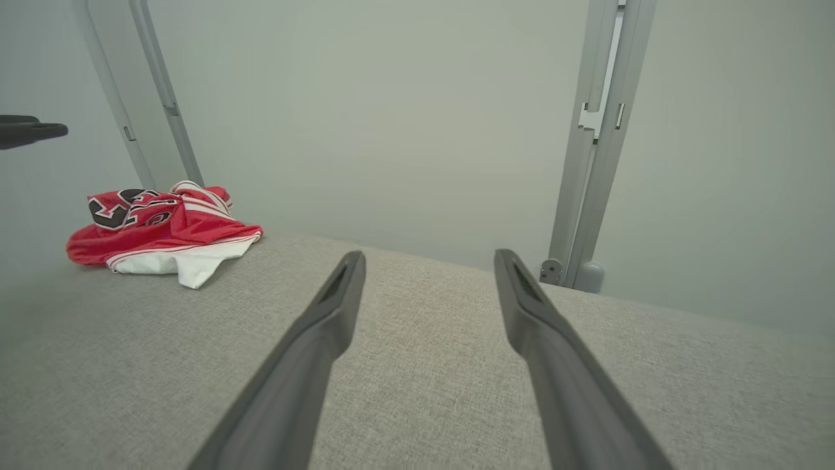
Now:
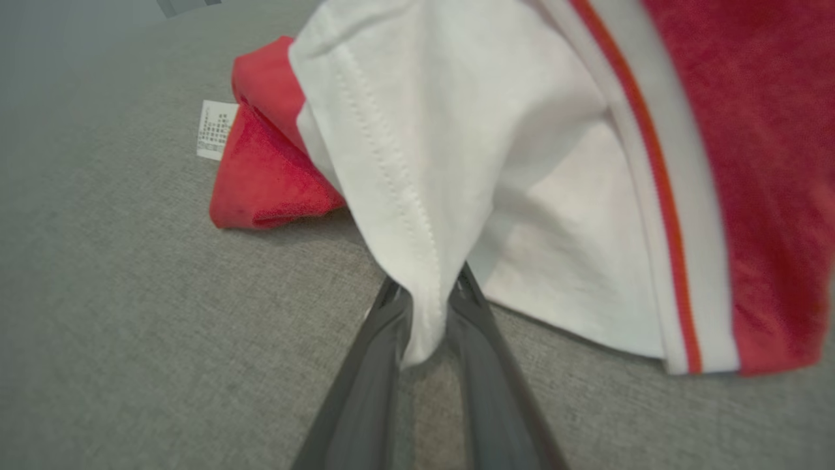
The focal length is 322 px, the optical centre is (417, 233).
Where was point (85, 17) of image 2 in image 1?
[71, 196]
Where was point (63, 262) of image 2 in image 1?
out of view
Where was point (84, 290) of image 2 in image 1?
out of view
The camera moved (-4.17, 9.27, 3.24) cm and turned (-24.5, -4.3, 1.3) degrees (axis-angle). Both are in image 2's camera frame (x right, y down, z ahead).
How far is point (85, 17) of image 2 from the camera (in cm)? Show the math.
Match in image 1: (71, 196)
Lens distortion: too large to triangulate
Depth ≈ 61.2 cm
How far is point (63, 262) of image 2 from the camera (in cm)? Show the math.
Match in image 1: out of view, so can't triangulate
Depth ≈ 15.5 cm
